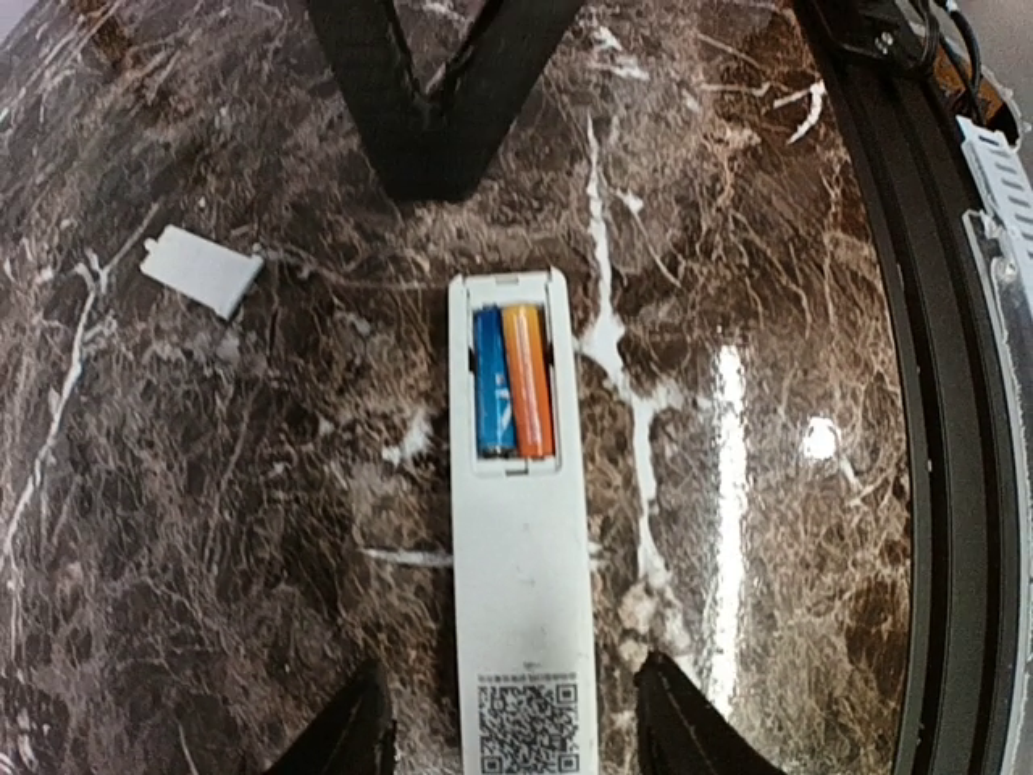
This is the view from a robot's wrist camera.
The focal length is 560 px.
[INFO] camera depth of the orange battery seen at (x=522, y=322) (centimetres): 16
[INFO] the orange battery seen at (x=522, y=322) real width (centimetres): 1
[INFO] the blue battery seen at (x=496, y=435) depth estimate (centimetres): 15
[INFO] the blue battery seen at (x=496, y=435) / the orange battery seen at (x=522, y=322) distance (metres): 0.03
